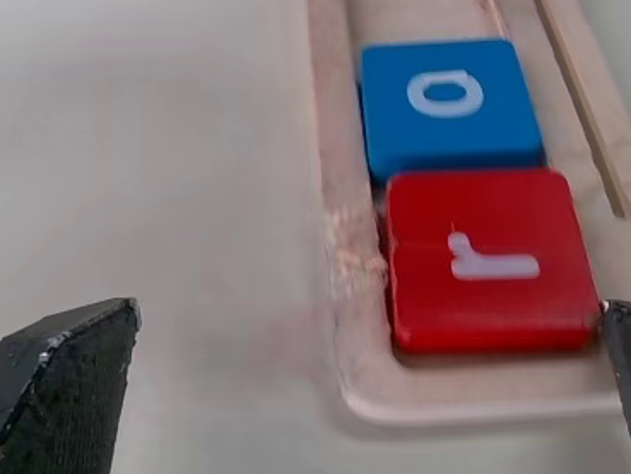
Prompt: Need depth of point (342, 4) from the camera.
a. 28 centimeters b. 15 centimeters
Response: b

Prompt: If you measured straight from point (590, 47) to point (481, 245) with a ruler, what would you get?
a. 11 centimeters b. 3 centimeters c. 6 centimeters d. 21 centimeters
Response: c

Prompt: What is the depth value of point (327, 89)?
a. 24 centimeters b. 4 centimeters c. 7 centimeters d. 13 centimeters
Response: d

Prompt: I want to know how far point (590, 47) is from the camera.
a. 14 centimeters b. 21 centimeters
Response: a

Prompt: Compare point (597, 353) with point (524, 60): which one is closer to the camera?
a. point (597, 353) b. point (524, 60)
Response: a

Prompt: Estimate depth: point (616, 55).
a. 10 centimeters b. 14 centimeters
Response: b

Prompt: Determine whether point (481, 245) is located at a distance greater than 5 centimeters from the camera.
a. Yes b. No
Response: a

